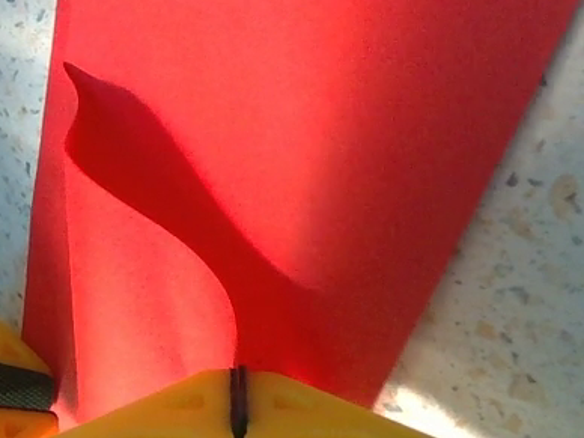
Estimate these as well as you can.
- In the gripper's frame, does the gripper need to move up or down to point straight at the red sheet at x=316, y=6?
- Up
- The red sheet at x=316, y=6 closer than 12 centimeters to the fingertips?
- Yep
